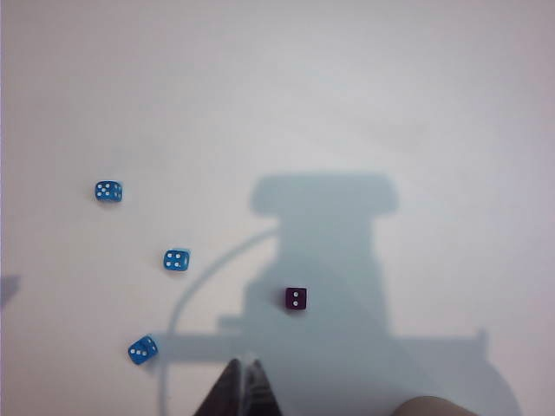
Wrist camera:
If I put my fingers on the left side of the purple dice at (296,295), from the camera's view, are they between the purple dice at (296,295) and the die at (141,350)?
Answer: yes
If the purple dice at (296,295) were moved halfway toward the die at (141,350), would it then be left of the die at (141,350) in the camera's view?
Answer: no
